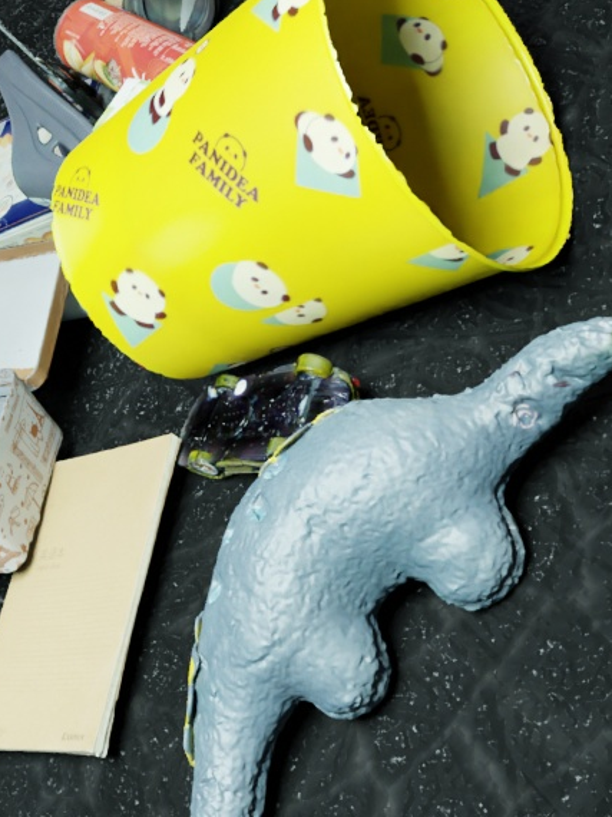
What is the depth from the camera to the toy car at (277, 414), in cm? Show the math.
Edges: (179, 466), (325, 357)
Actual size across the line of sight: about 11.6 cm
Size in the image = sqrt((325 - 179)^2 + (466 - 357)^2) = 182 px
Focal length: about 1320 px
Distance from the camera = focal length * actual size / size in the image = 1320 * 11.6 / 182 = 84.1 cm
